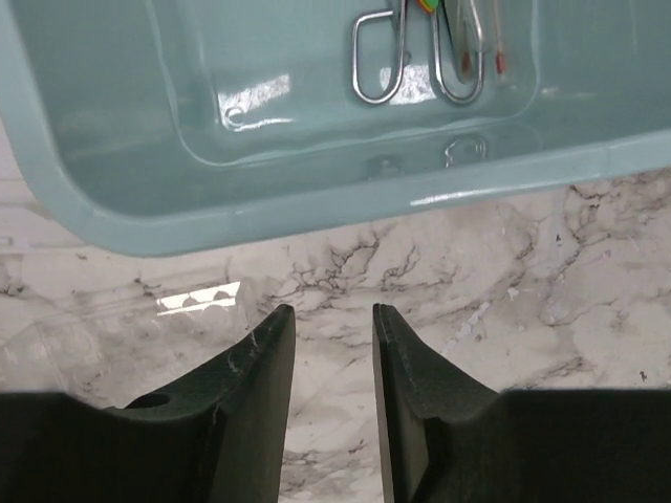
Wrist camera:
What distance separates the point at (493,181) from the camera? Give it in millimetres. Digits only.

131

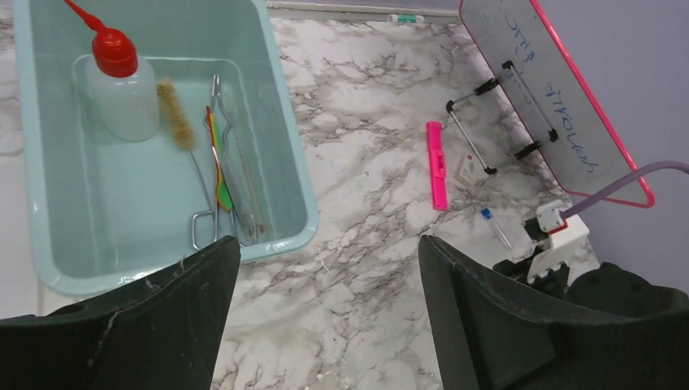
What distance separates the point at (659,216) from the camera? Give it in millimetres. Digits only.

638

